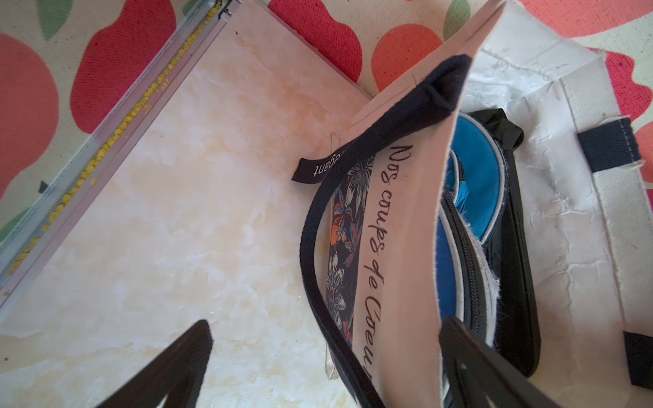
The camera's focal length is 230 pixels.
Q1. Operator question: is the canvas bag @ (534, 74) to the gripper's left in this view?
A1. Nope.

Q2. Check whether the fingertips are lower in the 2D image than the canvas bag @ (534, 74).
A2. Yep.

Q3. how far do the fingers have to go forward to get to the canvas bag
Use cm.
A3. 17.6 cm along the approach axis.

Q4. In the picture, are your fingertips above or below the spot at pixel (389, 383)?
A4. In the picture, the fingertips are above the spot at pixel (389, 383).

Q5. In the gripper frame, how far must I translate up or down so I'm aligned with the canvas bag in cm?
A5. Offset is 9.1 cm up.

